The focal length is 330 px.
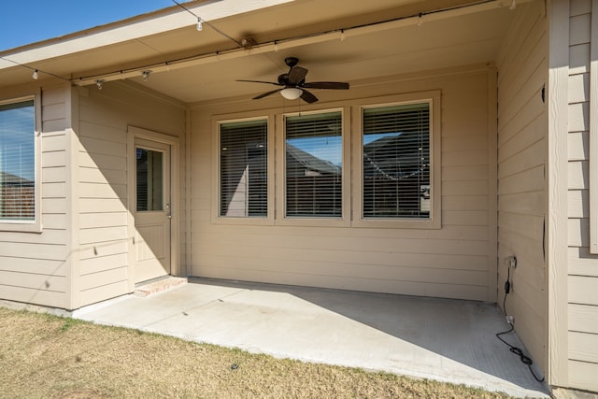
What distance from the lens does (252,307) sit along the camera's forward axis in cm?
372

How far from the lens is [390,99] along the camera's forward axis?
4098 millimetres

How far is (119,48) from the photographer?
3.05 metres

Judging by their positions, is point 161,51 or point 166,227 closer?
point 161,51

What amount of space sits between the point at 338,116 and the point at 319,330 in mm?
2709

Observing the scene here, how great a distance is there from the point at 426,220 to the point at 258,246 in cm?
229

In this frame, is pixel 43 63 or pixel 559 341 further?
pixel 43 63

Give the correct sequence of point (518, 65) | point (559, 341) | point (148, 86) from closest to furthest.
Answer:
1. point (559, 341)
2. point (518, 65)
3. point (148, 86)

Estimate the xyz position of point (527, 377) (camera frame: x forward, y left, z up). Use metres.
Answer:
(2.21, -1.51, -1.18)

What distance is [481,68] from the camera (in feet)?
12.3

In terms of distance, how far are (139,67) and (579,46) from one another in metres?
3.60

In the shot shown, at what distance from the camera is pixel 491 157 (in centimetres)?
369

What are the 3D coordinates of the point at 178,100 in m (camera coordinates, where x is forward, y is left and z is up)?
(5.01, 1.81, 1.49)

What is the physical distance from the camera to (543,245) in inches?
85.4

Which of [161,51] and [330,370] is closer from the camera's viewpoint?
[330,370]

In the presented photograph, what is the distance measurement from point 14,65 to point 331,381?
13.8ft

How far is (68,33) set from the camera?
3105 mm

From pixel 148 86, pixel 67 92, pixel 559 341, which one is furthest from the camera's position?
pixel 148 86

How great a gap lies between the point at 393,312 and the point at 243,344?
163cm

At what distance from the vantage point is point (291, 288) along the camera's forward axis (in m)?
4.50

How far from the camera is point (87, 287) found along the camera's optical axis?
11.9ft

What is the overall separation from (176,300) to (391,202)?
288 cm

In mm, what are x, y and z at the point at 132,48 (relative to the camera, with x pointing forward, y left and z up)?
(3061, 1533, 1392)
